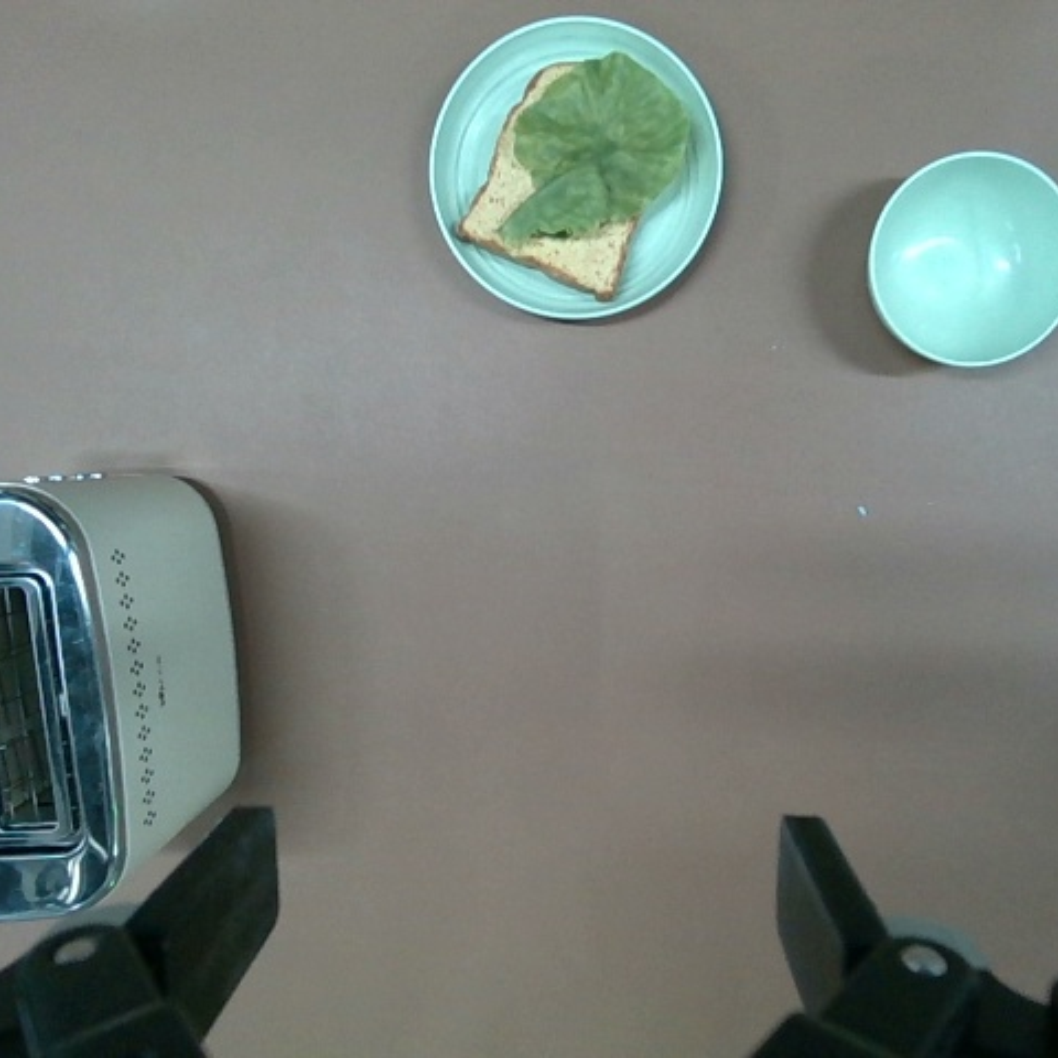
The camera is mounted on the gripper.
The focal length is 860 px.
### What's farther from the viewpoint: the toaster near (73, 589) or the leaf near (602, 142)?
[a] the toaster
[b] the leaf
[b] the leaf

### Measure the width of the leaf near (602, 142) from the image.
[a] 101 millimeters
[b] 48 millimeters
[a] 101 millimeters

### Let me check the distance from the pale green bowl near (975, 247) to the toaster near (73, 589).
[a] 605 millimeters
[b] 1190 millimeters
[a] 605 millimeters

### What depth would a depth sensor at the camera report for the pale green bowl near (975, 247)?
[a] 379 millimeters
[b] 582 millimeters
[b] 582 millimeters

